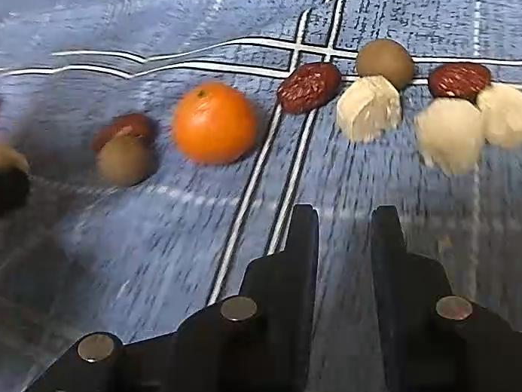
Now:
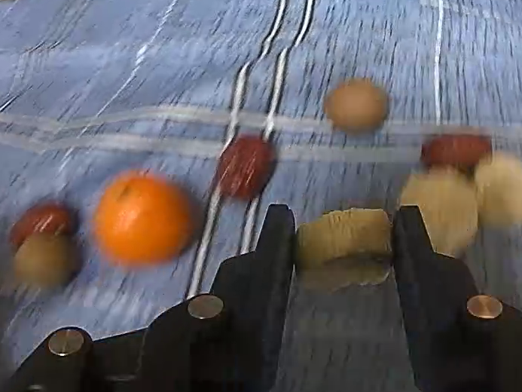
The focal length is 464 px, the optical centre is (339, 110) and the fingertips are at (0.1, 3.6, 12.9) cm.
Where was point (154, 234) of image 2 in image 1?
[222, 137]
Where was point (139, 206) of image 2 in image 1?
[211, 112]
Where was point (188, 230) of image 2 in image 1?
[253, 136]
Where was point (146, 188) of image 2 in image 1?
[219, 97]
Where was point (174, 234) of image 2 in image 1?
[240, 138]
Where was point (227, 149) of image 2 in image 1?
[290, 76]
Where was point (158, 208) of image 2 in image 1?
[228, 116]
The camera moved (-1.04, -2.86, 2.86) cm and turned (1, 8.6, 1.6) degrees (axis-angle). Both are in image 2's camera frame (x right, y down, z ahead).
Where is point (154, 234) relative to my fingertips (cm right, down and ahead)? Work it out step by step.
In image 1: (222, 137)
Lens distortion: too large to triangulate
Depth by eye ≈ 13.9 cm
Right of the camera ≈ -6.1 cm
Down from the camera ≈ 4.0 cm
From the fingertips = (right, down, depth) - fingertips = (-6.1, 4.0, 13.9) - (0.1, 3.6, 12.9) = (-6.2, 0.4, 1.0) cm
Is that point where the fingertips would close? no
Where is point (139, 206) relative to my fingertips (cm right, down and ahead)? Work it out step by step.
In image 1: (211, 112)
Lens distortion: too large to triangulate
Depth by eye ≈ 13.9 cm
Right of the camera ≈ -6.5 cm
Down from the camera ≈ 3.1 cm
From the fingertips = (right, down, depth) - fingertips = (-6.5, 3.1, 13.9) - (0.1, 3.6, 12.9) = (-6.6, -0.5, 1.0) cm
Is that point where the fingertips would close? no
